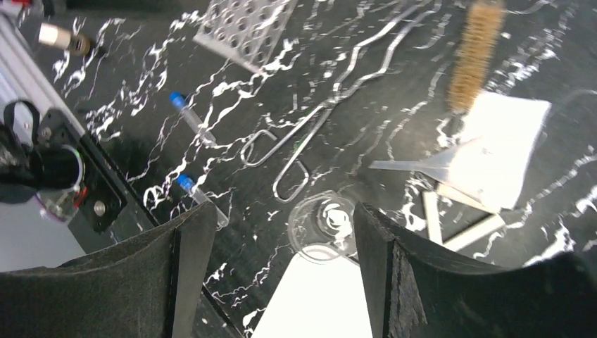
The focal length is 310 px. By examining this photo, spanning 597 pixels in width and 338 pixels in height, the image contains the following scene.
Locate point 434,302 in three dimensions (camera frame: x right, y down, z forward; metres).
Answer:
(0.028, 0.027, 0.063)

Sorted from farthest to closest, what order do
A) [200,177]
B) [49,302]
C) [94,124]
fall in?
1. [94,124]
2. [200,177]
3. [49,302]

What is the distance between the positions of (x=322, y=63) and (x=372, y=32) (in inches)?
2.28

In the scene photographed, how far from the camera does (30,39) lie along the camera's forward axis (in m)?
0.473

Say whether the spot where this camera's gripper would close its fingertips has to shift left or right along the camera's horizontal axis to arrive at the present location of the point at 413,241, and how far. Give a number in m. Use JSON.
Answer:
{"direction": "right", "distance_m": 0.042}

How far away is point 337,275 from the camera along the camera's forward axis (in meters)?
0.313

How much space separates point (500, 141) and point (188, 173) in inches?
13.28

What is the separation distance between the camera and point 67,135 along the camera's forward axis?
0.444m

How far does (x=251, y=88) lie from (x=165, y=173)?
0.160 metres

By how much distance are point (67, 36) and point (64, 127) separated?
0.419 feet

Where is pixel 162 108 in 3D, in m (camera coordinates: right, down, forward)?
(-0.175, -0.082, 0.390)

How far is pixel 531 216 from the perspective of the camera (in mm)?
264

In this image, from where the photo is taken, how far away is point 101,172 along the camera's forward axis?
42.7 centimetres

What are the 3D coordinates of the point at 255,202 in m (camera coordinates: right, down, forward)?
(-0.049, 0.035, 0.351)

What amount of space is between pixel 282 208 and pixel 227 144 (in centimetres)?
10.0

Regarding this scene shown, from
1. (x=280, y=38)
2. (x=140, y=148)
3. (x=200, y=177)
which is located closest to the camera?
(x=280, y=38)

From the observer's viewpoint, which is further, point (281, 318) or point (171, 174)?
point (171, 174)

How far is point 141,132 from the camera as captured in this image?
404 millimetres

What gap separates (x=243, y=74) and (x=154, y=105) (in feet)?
0.438

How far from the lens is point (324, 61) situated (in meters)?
0.320

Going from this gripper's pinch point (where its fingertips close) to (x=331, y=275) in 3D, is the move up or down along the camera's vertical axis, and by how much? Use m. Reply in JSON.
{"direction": "down", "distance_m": 0.089}

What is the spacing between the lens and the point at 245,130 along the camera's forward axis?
0.353m

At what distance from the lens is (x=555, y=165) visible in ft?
0.845

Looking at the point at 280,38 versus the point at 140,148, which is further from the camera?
the point at 140,148

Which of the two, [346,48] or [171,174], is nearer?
[346,48]

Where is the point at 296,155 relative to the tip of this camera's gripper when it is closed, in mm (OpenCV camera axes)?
(5, -35, 178)

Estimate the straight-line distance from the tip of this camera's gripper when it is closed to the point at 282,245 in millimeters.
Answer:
203
